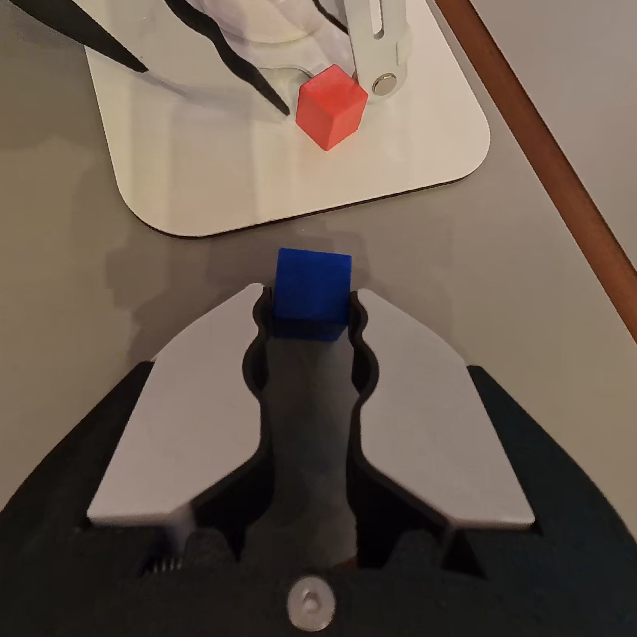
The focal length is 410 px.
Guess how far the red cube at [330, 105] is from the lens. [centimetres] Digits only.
16.0

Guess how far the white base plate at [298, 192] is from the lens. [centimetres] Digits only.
17.1

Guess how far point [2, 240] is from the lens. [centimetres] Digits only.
15.0

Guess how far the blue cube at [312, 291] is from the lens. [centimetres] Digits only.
13.5

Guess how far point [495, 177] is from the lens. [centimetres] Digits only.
19.3

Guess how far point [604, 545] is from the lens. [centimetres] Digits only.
6.2

